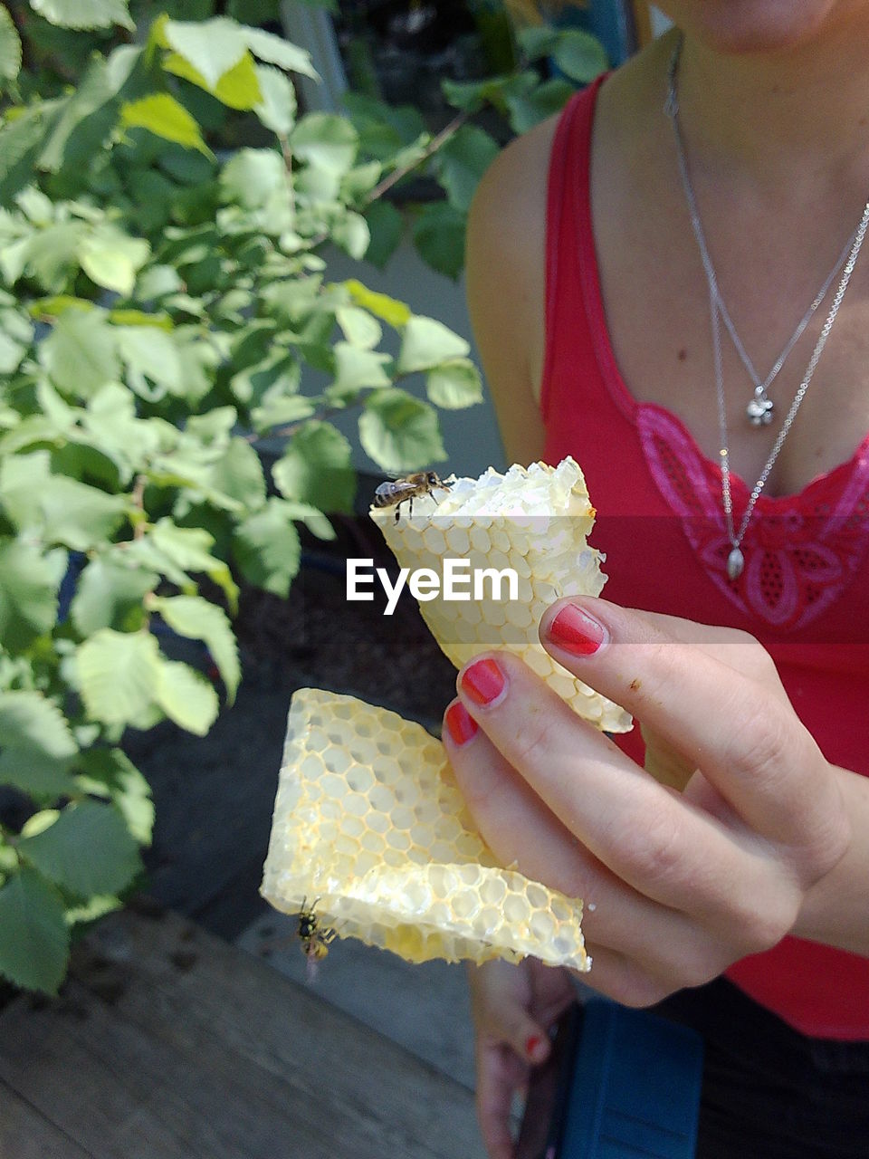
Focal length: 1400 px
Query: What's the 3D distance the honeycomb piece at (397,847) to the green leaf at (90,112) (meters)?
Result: Close to 0.331 m.
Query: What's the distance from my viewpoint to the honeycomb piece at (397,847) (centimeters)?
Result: About 40.1 cm from the camera.
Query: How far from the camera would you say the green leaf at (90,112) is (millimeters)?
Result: Roughly 559 mm from the viewpoint.
